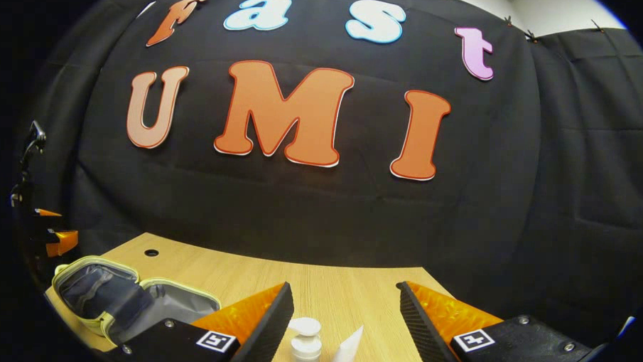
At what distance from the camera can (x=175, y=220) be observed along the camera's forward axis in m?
0.65

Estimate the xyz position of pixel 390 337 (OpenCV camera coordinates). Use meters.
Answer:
(0.150, 0.399, 0.402)

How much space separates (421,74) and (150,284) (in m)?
0.88

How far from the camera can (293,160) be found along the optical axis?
0.60 m

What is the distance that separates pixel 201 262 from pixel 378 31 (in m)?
0.91

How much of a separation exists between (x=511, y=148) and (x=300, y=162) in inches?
27.43

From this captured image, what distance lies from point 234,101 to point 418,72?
0.50 meters

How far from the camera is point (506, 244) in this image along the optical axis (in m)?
0.69

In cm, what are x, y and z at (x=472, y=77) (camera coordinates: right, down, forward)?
(45.2, -37.7, 54.9)

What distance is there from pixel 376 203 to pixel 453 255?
378 millimetres

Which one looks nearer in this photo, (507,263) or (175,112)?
(175,112)

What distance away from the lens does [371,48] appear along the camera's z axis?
20.98 inches

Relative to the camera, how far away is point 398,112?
575mm

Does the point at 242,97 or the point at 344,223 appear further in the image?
the point at 344,223

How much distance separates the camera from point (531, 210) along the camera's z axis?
65.0 cm

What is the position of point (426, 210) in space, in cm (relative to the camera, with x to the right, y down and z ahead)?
(31.3, 9.4, 64.5)

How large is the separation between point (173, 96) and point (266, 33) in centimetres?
33.0

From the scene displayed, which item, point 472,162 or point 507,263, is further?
point 507,263

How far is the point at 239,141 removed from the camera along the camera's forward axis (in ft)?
1.92

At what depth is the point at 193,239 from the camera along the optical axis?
66.8cm

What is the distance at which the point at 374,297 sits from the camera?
1.836 ft
